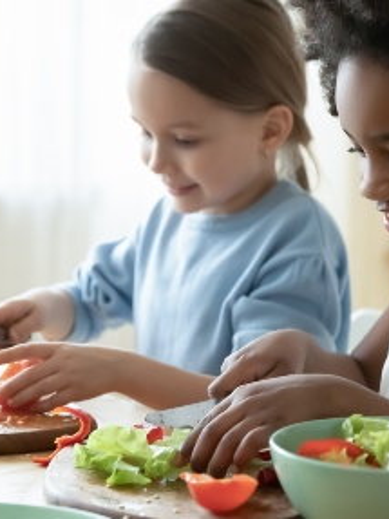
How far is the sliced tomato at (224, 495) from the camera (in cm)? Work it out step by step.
Endpoints: (182, 478), (257, 481)
True size ≈ 5.3 cm
Size in pixels = √((257 − 182)² + (481 − 478)²) = 75 px
Focal length ≈ 1280 px
Distance = focal length × true size / size in pixels = 1280 × 5.3 / 75 = 90.5 cm
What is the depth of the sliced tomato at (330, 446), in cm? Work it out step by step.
Endpoints: (297, 453), (364, 451)
True size ≈ 4.6 cm
Size in pixels = √((364 − 297)² + (453 − 451)²) = 67 px
Distance = focal length × true size / size in pixels = 1280 × 4.6 / 67 = 87.9 cm
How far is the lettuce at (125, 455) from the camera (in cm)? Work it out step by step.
Endpoints: (75, 463), (182, 469)
True size ≈ 8.3 cm
Size in pixels = √((182 − 75)² + (469 − 463)²) = 107 px
Distance = focal length × true size / size in pixels = 1280 × 8.3 / 107 = 99.3 cm
